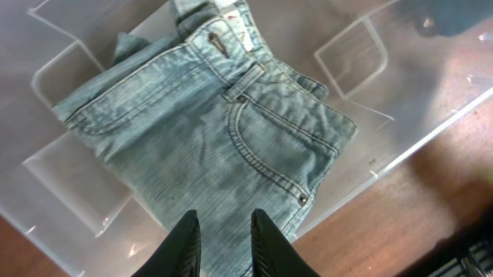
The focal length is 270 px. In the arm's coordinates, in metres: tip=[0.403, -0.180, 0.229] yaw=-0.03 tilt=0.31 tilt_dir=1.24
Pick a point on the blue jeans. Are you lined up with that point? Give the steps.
Blue jeans: at (209, 126)
Where the gripper would land: (211, 138)
Error right in the image ≈ 0.000 m
Error up in the image ≈ 0.009 m
Image right, in the arm's axes = (cos(yaw), sin(yaw)) = (cos(-0.03), sin(-0.03)) = (1.000, -0.030)
Image up, in the arm's axes = (-sin(yaw), cos(yaw)) = (0.030, 1.000)
Move = error right × image right + error up × image up = 0.000 × (1.000, -0.030) + 0.009 × (0.030, 1.000) = (0.000, 0.009) m
New position = tip + move = (0.403, -0.180) + (0.000, 0.009) = (0.403, -0.171) m
Length of the move = √(0.000² + 0.009²) = 0.009 m
Lined up (within 0.02 m)? 0.009 < 0.02, so yes
